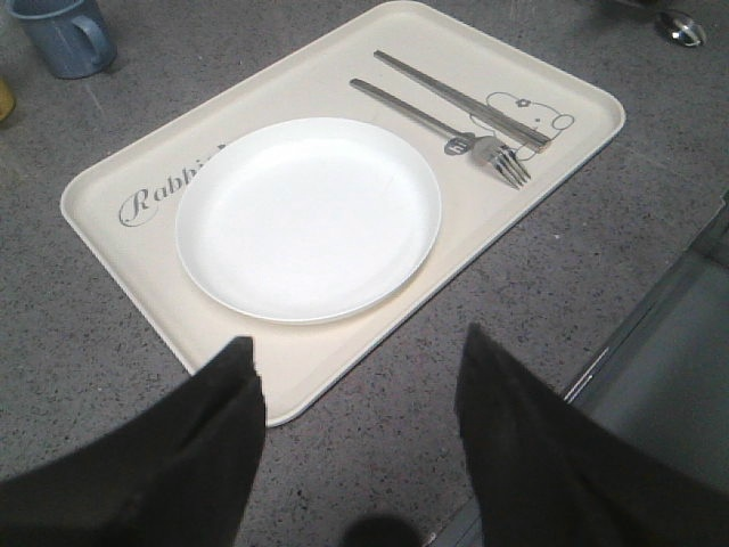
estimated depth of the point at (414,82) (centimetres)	49.0
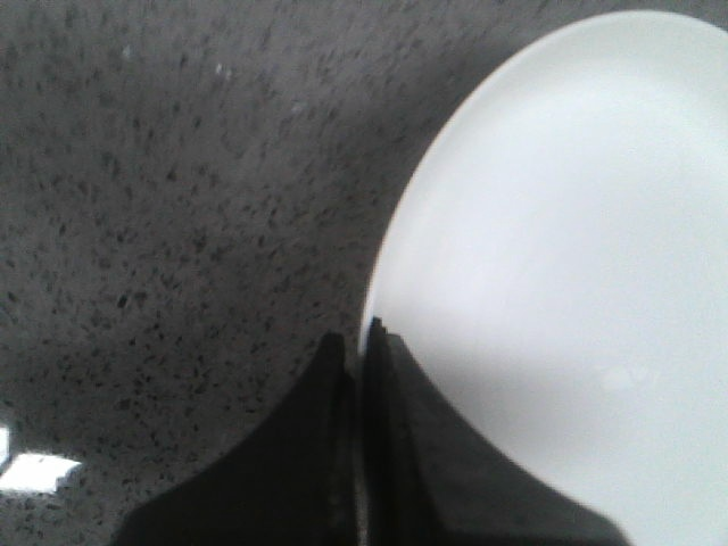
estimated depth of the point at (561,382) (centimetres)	17.6
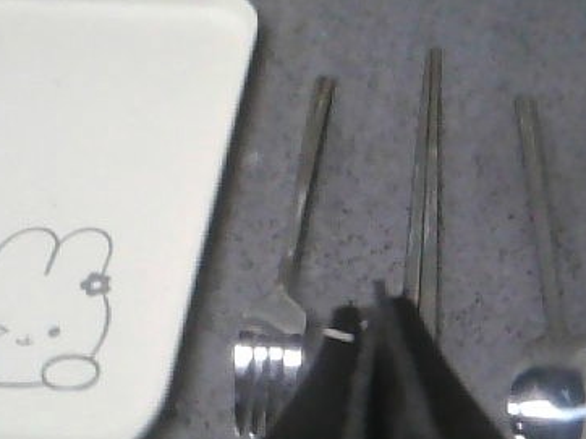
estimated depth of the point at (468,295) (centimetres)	31.3
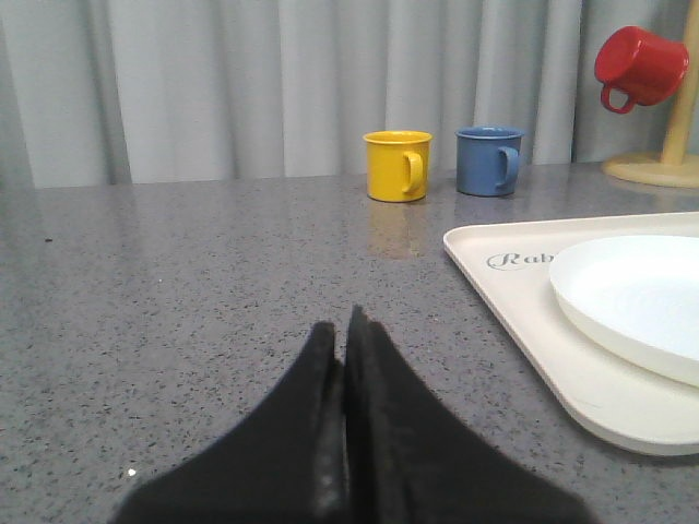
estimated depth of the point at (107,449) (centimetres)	23.5
